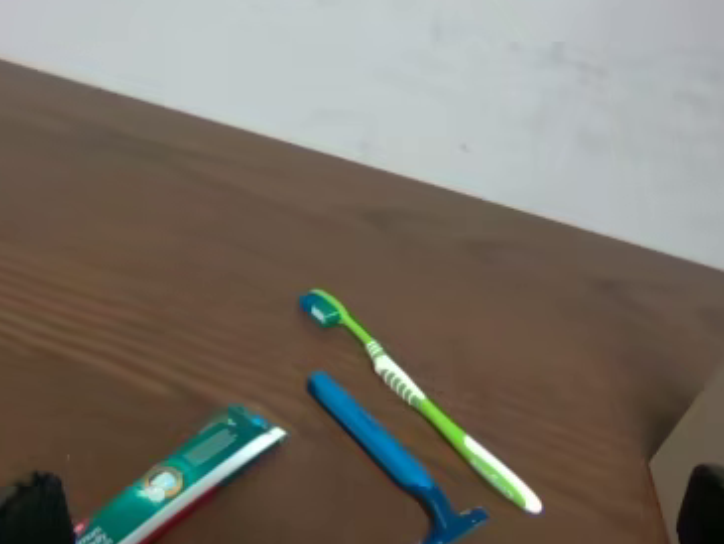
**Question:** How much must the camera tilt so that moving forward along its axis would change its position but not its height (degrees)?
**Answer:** 32 deg.

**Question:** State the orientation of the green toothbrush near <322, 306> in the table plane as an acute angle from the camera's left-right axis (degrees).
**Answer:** 57 deg.

